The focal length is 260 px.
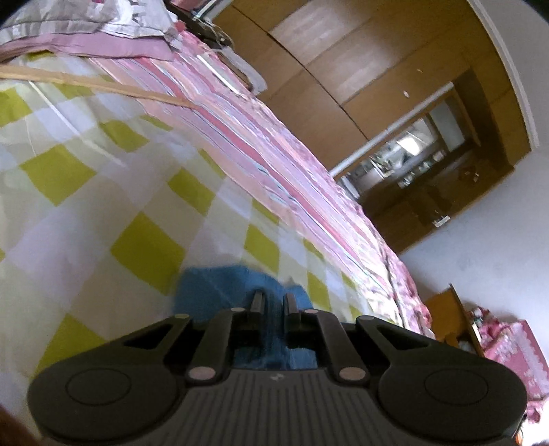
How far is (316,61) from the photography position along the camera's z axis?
5.335 feet

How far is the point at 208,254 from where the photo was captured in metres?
0.240

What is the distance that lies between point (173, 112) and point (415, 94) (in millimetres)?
2131

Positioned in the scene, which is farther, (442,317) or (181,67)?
(442,317)

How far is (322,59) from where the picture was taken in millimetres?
1609

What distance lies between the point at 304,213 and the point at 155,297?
1.330ft

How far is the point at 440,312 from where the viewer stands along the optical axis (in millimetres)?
1431

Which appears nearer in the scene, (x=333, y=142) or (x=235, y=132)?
(x=235, y=132)

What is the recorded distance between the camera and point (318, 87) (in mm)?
1751

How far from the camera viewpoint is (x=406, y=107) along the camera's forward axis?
1.779 m

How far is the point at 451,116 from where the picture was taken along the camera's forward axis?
2.487 meters

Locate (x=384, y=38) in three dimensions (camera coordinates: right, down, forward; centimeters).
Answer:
(85.2, -157.3, 143.1)

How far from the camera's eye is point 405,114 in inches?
71.61

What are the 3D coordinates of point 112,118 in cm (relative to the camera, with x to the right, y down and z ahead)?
(-19.5, -14.2, 23.4)

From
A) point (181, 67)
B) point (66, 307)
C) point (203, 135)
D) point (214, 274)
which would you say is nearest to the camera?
point (66, 307)

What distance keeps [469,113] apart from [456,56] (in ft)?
3.376

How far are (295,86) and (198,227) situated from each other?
1930 millimetres

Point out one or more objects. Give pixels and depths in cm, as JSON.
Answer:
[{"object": "yellow-green checked sheet", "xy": [102, 205], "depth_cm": 16.7}, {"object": "pink striped quilt", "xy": [274, 164], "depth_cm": 58.9}, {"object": "thin wooden stick", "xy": [85, 82], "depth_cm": 22.0}, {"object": "blue knit garment", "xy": [213, 292], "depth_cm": 20.2}]
